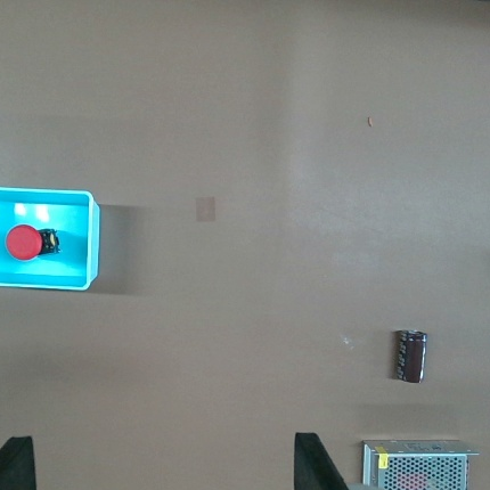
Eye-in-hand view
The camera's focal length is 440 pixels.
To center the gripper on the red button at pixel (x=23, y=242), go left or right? left
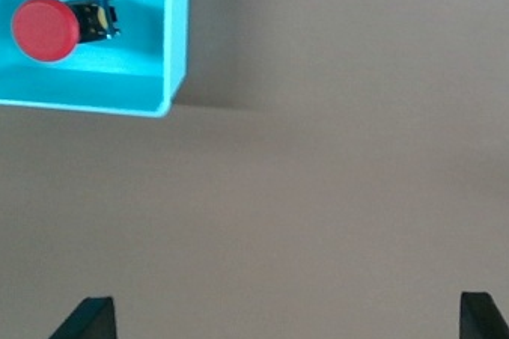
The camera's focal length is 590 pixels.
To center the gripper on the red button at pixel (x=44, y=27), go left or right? left
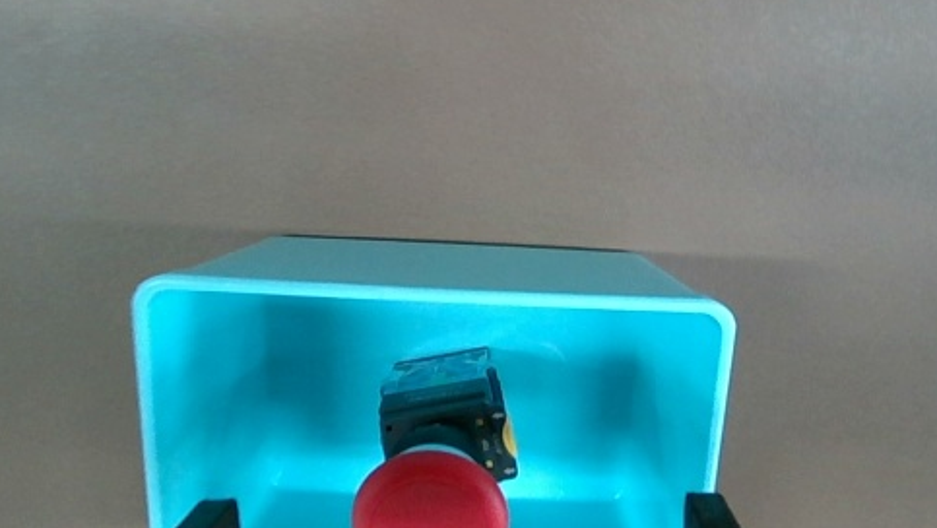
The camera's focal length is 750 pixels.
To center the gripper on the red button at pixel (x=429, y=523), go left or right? left
